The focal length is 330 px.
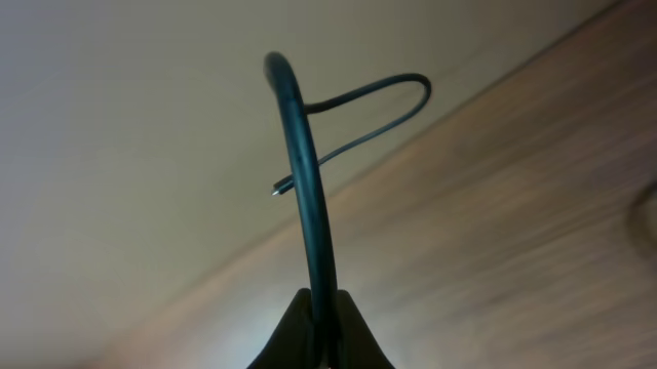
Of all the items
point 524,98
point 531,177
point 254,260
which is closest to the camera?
point 531,177

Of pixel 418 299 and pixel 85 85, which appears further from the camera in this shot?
pixel 418 299

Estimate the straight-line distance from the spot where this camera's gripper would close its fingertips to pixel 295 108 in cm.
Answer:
5.6

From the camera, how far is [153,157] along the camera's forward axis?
17.68 inches

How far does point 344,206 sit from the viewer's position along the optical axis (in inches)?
24.14

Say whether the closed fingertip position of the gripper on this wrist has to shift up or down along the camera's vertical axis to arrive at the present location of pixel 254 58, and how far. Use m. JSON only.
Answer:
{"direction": "up", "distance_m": 0.180}

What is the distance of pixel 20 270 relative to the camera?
1.770 ft

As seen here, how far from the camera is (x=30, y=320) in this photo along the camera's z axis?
65.8 cm

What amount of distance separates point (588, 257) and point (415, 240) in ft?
0.701

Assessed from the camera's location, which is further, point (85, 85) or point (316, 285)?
point (85, 85)

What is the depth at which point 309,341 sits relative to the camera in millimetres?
71

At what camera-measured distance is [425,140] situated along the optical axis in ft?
1.873

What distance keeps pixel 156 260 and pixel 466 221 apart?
1.833 feet

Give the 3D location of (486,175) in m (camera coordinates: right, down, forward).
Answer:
(0.239, -0.012, 0.492)

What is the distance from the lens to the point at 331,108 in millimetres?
479

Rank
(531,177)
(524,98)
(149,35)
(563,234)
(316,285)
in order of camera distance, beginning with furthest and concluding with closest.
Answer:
(524,98), (531,177), (563,234), (149,35), (316,285)

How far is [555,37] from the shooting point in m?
0.496

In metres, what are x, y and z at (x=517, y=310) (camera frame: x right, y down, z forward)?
(0.239, 0.157, 0.410)

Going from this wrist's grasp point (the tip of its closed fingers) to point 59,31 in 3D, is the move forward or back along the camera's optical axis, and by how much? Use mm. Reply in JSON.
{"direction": "forward", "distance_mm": 211}

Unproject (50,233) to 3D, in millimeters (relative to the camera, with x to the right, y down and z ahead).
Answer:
(-413, 75, 497)

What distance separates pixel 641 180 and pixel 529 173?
0.114 metres

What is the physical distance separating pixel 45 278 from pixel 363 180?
23.02 inches

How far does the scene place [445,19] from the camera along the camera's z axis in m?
0.421

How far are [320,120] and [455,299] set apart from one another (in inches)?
12.39

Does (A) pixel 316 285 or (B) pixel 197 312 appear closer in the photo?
(A) pixel 316 285

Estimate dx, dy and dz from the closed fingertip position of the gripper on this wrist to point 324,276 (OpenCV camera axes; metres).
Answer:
(0.000, -0.013, -0.018)

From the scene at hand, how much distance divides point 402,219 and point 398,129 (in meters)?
0.150
